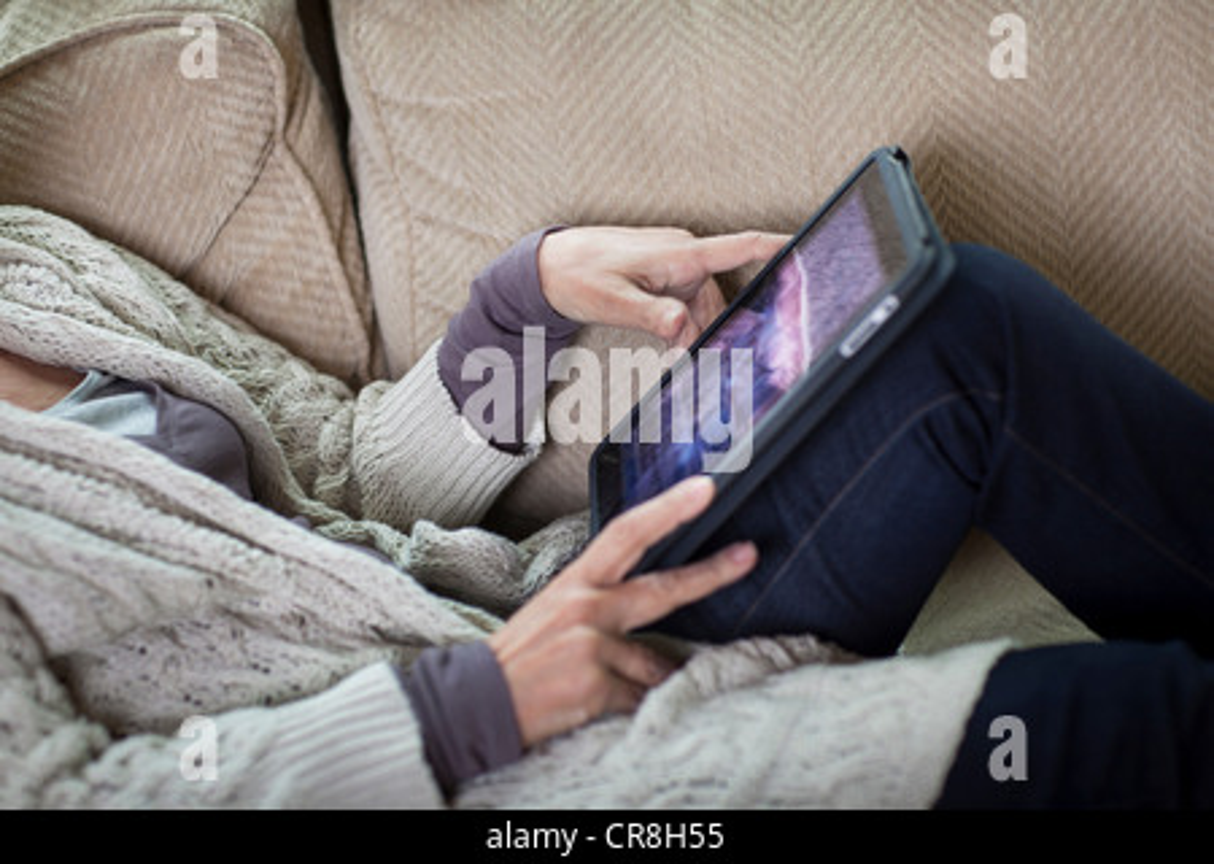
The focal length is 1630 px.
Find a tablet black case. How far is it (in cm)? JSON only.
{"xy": [824, 373], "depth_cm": 70.1}
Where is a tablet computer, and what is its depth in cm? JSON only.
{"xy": [781, 355], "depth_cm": 76.2}
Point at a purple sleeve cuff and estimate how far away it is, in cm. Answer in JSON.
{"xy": [503, 333], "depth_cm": 90.6}
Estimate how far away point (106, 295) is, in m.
0.892
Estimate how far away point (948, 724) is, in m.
0.713
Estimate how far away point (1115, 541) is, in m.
0.750
